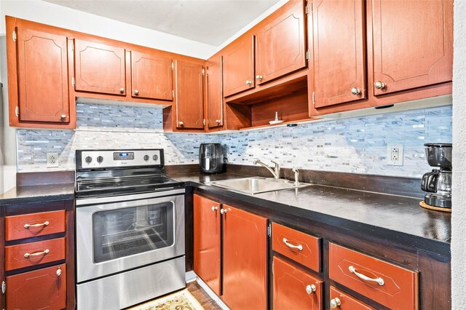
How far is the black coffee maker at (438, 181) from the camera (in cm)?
98.6
